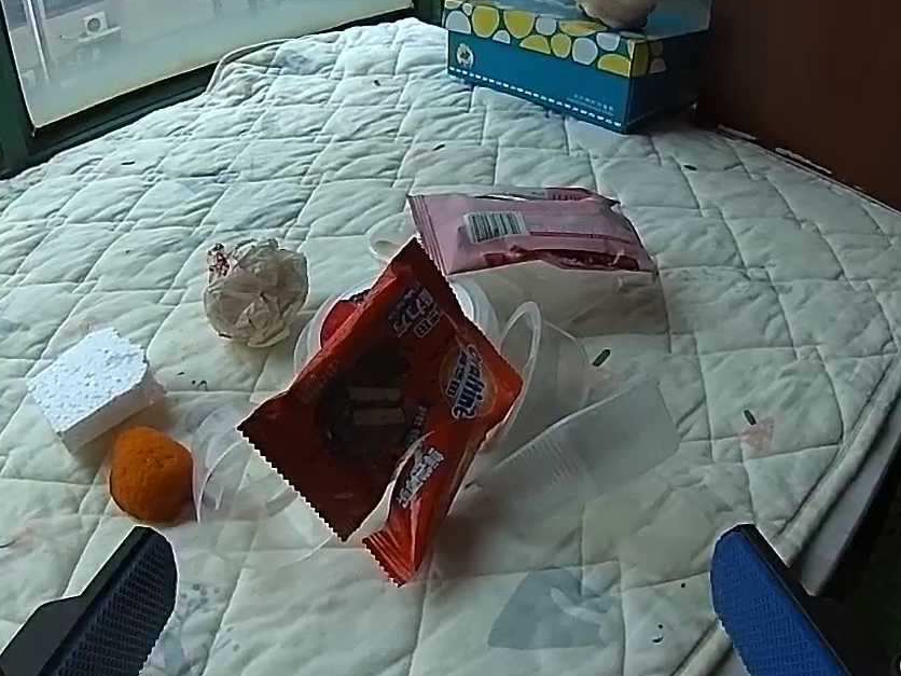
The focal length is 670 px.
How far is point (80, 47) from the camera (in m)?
0.60
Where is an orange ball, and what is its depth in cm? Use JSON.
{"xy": [152, 473], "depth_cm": 26.8}
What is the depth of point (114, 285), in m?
0.41
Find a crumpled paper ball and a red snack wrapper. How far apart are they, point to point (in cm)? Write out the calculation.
Crumpled paper ball: pixel (258, 293), depth ≈ 33.4 cm
Red snack wrapper: pixel (387, 412), depth ≈ 25.1 cm
Offset across the image ≈ 9.0 cm
Depth offset = 33.4 - 25.1 = 8.3 cm
Total distance = sqrt(offset across the image^2 + depth offset^2) = sqrt(9.0^2 + 8.3^2) = 12.2 cm
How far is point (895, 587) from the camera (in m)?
0.36
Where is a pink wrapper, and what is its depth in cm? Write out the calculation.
Position in the image: (532, 234)
Opposite edges: (417, 233), (635, 231)
Apparent size = sqrt((635 - 417)^2 + (233 - 231)^2) = 218 px
Actual size ≈ 12.0 cm
Depth = focal length * actual size / apparent size = 670 * 12.0 / 218 = 36.9 cm
